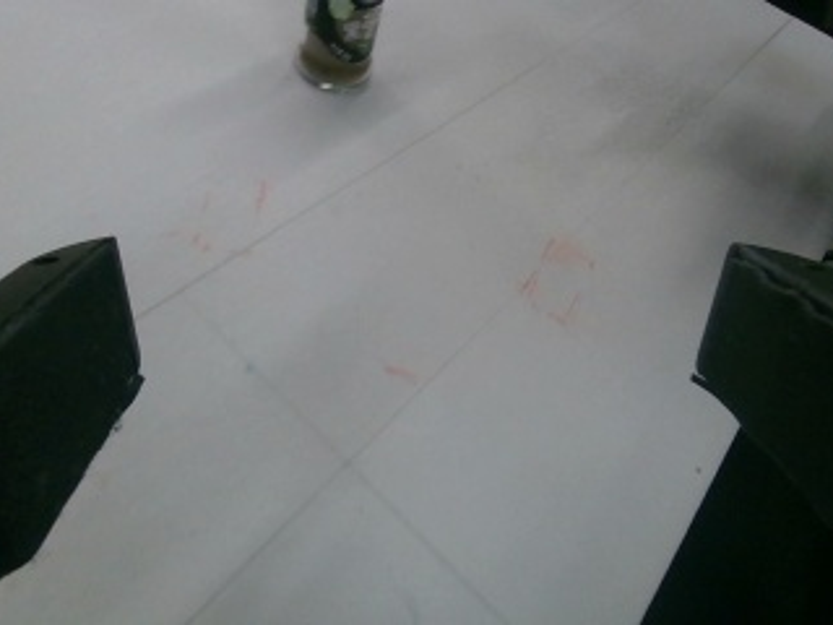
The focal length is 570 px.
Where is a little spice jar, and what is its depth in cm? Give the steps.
Pixel: (331, 71)
Edge pixels: (306, 37), (370, 48)
Size in pixels = √((370 − 306)² + (48 − 37)²) = 65 px
Real size ≈ 3.2 cm
Depth = focal length × real size / size in pixels = 570 × 3.2 / 65 = 28.1 cm
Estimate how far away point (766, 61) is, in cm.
43.5
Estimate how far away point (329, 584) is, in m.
0.173
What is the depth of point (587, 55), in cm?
37.7
